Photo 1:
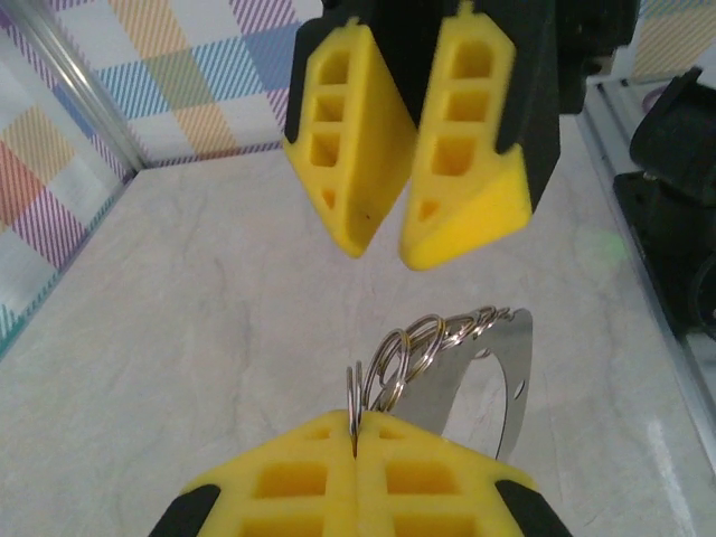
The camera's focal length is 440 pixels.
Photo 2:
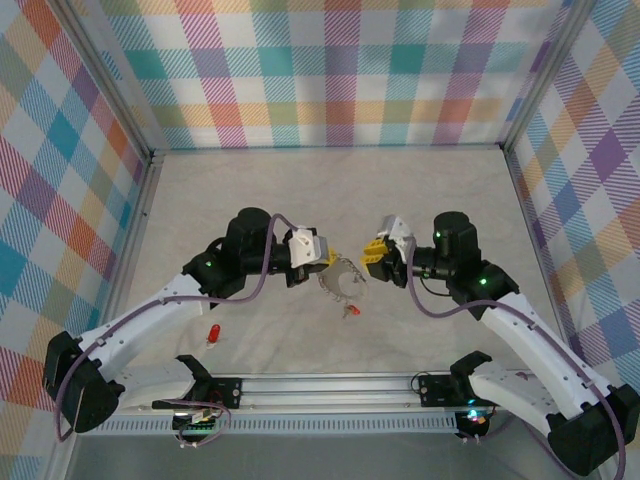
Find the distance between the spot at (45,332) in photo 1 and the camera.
546 millimetres.
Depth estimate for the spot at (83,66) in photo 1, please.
689 millimetres.
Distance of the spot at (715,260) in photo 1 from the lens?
350 millimetres.
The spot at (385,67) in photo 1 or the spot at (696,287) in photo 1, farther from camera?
The spot at (696,287) in photo 1.
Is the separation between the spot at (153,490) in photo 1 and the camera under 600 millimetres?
Yes.
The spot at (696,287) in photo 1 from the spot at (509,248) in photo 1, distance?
158 millimetres.
